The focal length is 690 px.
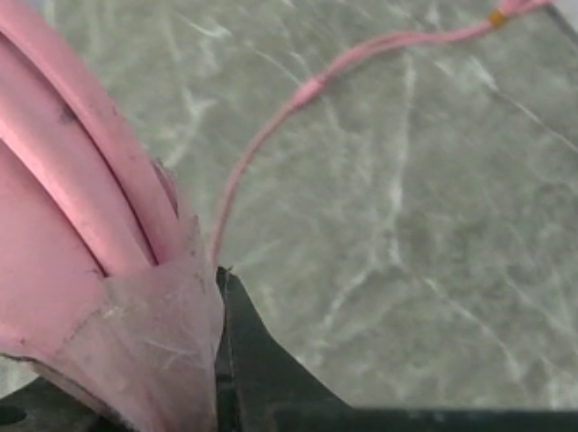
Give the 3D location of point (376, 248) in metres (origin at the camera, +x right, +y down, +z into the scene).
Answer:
(0.061, 0.023, 0.495)

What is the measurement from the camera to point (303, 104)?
0.54 m

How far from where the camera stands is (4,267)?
0.252ft

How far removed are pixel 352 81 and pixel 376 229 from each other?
11.8 cm

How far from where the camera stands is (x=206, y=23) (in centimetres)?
58.2

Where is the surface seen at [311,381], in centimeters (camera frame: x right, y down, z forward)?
(0.3, 2.1, 9.1)

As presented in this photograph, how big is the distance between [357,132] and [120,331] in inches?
17.80

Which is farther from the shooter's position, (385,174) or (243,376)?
(385,174)

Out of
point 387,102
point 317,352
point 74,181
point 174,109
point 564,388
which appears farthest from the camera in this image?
point 174,109

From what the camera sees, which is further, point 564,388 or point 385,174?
point 385,174

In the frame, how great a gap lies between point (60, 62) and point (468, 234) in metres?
0.42

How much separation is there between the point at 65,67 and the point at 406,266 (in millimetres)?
415

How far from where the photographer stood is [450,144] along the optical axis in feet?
1.65

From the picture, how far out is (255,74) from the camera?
55.7 centimetres

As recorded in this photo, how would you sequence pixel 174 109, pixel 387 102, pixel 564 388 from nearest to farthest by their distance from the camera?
pixel 564 388 < pixel 387 102 < pixel 174 109

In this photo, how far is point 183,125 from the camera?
0.56 meters

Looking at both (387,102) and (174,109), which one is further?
(174,109)

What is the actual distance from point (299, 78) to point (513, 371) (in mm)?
263

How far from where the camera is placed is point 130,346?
0.08 meters

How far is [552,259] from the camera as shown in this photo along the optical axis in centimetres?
46.6

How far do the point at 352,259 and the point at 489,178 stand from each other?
0.11 m

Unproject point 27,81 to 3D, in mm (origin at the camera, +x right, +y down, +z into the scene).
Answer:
(-35, -18, 90)

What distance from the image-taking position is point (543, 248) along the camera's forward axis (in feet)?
1.54
